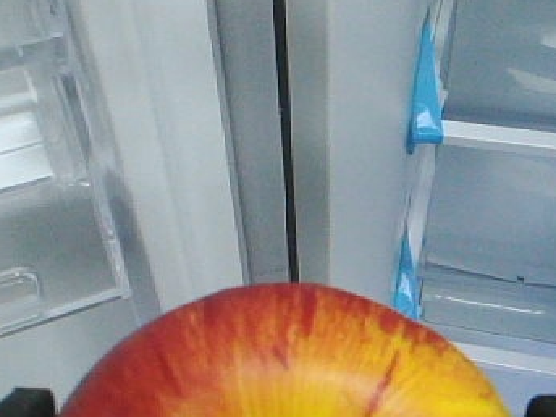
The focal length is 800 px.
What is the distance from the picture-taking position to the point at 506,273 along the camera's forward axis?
3.742 feet

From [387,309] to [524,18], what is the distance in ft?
2.914

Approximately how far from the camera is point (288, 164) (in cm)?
34.9

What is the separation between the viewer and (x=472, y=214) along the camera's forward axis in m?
1.095

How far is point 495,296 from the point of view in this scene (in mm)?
1140

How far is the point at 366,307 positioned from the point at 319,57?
0.687 feet

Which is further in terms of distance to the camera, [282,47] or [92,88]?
[282,47]

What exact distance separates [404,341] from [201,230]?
224mm

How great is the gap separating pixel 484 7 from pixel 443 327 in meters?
0.434

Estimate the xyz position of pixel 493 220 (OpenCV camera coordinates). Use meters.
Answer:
(0.297, 0.016, 1.095)

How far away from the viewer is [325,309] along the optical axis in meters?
0.105

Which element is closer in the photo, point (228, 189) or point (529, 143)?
point (228, 189)

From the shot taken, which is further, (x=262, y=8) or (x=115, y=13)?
(x=262, y=8)

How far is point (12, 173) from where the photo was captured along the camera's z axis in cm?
27.3

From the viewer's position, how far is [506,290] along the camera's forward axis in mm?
1141

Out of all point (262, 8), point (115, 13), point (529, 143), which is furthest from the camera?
point (529, 143)

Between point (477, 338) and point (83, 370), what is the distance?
80.1 cm

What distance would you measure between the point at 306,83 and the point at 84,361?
6.65 inches

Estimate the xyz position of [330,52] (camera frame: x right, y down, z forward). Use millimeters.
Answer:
(20, -58, 301)

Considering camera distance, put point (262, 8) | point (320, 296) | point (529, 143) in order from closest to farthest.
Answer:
1. point (320, 296)
2. point (262, 8)
3. point (529, 143)

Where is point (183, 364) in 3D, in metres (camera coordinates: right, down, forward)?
(-0.012, 0.019, 0.099)

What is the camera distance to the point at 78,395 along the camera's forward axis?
10.4cm

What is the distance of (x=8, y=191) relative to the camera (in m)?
0.267
